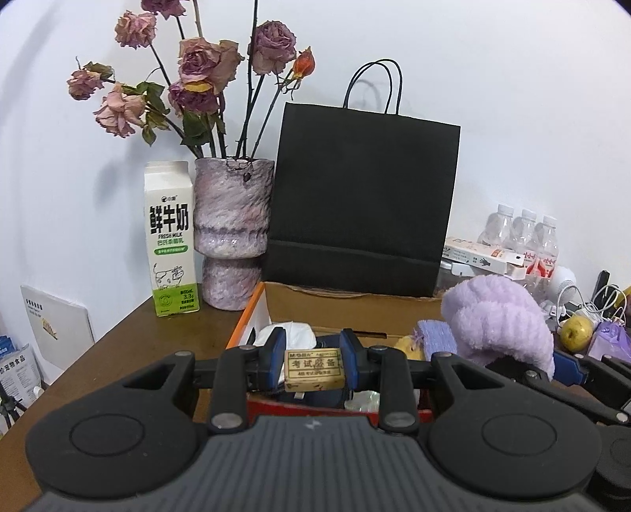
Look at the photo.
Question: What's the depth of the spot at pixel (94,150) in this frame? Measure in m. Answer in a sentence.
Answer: In this image, the depth of the spot at pixel (94,150) is roughly 0.506 meters.

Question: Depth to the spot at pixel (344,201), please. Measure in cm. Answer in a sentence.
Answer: In camera coordinates, the spot at pixel (344,201) has a depth of 39.8 centimeters.

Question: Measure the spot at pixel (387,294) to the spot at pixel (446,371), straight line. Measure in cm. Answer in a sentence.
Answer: The direct distance between the spot at pixel (387,294) and the spot at pixel (446,371) works out to 33.2 centimeters.

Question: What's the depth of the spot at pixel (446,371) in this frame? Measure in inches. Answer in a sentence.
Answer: The spot at pixel (446,371) appears at a camera distance of 3.3 inches.

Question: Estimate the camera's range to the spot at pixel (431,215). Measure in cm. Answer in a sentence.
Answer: The depth of the spot at pixel (431,215) is 38.2 centimeters.

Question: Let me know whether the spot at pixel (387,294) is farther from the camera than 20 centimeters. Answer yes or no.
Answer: Yes.

